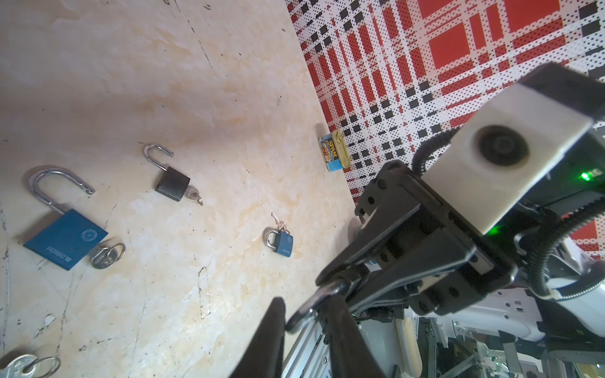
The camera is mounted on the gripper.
<question>Distance of the dark padlock at pixel (173, 183) from the gripper fingertips? Measure in centimeters.</question>
<answer>23.8 cm.</answer>
<question>Determine the left-right offset of the small blue padlock at pixel (284, 240) from the fingertips. Measure in centimeters.</question>
<answer>Left: 3.6 cm.</answer>
<question>Which way is the larger blue padlock at pixel (68, 239) from the gripper, left or right?</question>
<answer>Left.</answer>
